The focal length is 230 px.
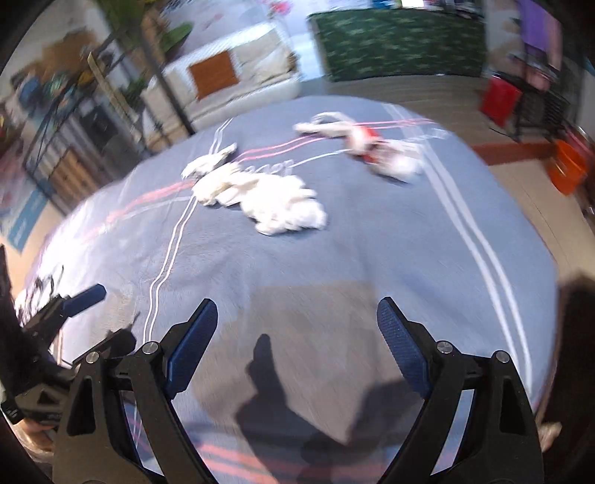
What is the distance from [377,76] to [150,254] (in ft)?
7.647

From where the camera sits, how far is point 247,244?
8.54 inches

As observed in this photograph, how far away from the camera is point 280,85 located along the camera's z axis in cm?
110.4

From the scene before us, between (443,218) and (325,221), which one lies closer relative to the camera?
(443,218)

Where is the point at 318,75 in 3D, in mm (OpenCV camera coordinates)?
(202, -1852, 2066)

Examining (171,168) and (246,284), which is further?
(171,168)

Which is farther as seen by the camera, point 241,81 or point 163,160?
point 241,81

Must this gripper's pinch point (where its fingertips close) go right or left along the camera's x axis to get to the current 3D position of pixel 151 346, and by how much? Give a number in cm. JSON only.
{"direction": "left", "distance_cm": 5.9}

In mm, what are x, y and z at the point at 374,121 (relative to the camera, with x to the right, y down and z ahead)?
(103, -168, 278)

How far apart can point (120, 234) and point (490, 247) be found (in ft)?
1.636

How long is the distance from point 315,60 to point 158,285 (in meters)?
2.656

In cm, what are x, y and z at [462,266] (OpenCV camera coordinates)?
(11.7, 1.8, 13.6)

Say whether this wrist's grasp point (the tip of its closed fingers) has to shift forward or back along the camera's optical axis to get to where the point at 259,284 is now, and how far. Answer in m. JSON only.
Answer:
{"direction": "forward", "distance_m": 0.054}

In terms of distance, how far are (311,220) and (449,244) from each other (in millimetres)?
122

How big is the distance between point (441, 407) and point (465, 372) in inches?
0.74

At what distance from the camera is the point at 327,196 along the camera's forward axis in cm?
22.6

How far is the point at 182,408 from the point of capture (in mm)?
120

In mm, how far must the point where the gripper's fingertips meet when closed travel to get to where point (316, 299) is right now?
33

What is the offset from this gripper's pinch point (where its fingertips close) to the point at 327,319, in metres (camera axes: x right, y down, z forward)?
(0.017, 0.016, 0.018)

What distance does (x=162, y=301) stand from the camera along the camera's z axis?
20.0 centimetres

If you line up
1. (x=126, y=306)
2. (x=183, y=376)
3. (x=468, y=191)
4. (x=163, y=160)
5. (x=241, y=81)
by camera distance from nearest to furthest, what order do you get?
(x=183, y=376) → (x=468, y=191) → (x=126, y=306) → (x=163, y=160) → (x=241, y=81)

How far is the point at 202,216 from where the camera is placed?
0.268 metres

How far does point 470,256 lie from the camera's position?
138mm

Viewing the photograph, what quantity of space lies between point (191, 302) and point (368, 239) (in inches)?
6.53

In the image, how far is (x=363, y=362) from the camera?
120 mm

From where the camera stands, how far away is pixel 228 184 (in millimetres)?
265

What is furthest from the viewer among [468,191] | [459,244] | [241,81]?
[241,81]
